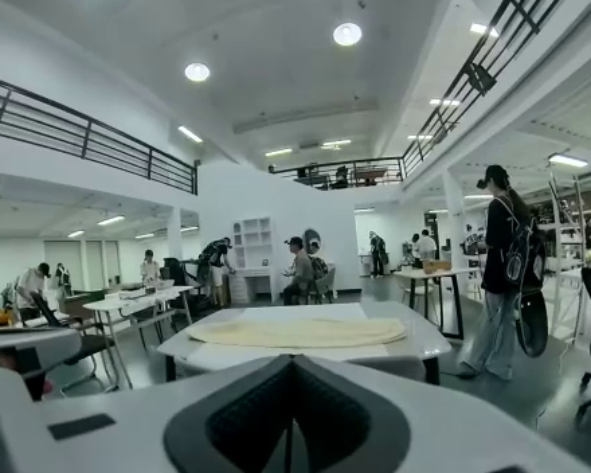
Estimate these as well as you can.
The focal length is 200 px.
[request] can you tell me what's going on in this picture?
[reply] a black gripper points toward a white table with a pale yellow cloth-like item on it, in a big white workshop where several people are standing, sitting or working at tables under a railed balcony.
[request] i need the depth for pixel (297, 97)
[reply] 5.95 meters
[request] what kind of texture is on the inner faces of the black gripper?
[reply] they have a dark, bumpy grid-like texture.
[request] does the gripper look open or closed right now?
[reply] it looks closed or nearly so, since its two dark sides come together at the tip.
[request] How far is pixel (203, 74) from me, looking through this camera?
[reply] 3.59 meters
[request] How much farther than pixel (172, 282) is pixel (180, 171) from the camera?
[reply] 2.56 meters
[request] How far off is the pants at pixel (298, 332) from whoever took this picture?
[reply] 0.81 meters
